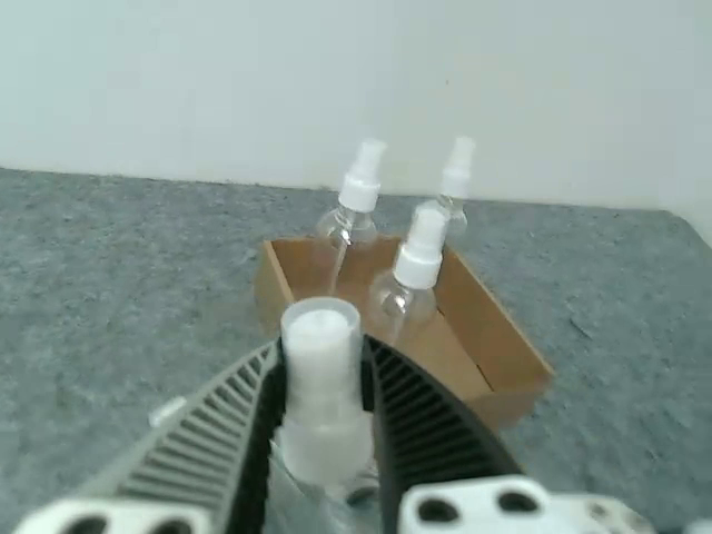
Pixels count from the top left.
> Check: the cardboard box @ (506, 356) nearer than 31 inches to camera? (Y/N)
Y.
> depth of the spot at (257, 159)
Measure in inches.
Approximately 18.8 inches.
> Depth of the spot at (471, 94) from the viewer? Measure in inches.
Approximately 19.7 inches.
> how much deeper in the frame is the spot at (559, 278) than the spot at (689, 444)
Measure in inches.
Approximately 5.0 inches.
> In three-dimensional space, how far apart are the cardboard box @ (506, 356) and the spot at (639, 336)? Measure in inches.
Approximately 7.3 inches.
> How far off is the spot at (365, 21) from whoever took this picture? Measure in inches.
Approximately 16.7 inches.
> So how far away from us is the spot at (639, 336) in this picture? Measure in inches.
Approximately 17.9 inches.
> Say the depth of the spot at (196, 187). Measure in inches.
Approximately 17.9 inches.
